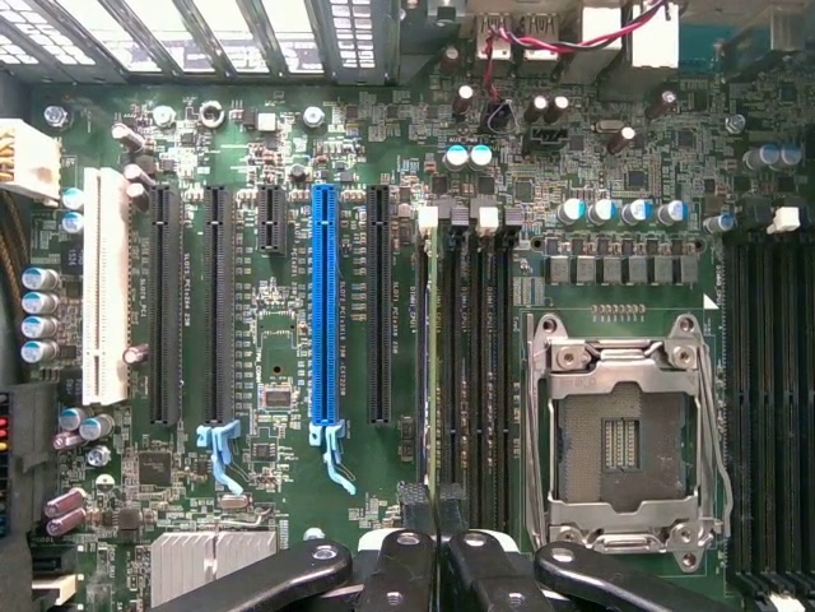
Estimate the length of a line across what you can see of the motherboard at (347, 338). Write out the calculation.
True size ≈ 27.4 cm
Edge pixels: (29, 340), (727, 336)
Size in pixels = √((727 - 29)² + (340 - 336)²) = 698 px
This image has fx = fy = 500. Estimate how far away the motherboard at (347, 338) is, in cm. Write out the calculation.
Distance from the camera = focal length · true size / size in pixels = 500 · 27.4 / 698 = 19.6 cm
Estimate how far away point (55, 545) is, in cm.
19.0
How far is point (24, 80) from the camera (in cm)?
19.2
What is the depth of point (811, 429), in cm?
20.1
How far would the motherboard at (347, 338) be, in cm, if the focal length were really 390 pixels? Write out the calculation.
Distance from the camera = focal length · true size / size in pixels = 390 · 27.4 / 698 = 15.3 cm
